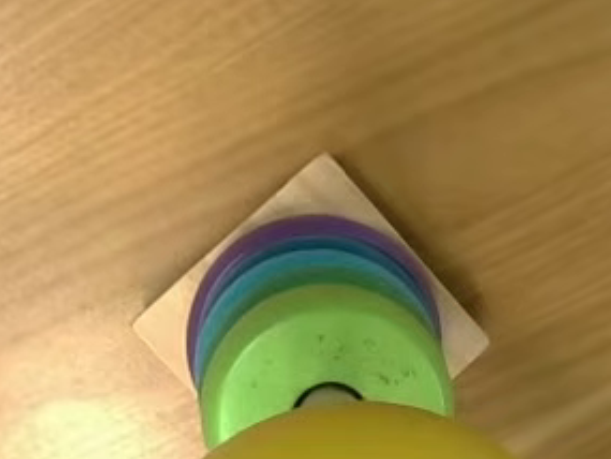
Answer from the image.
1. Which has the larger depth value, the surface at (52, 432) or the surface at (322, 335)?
the surface at (52, 432)
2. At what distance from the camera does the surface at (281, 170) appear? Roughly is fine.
~0.28 m
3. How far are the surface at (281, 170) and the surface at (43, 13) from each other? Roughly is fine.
~0.09 m
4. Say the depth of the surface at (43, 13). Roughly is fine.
~0.28 m
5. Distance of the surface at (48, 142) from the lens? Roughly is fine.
~0.28 m
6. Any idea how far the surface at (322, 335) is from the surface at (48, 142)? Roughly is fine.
~0.15 m
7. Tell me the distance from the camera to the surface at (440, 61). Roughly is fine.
~0.28 m
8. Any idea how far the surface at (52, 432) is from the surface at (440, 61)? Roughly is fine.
~0.18 m
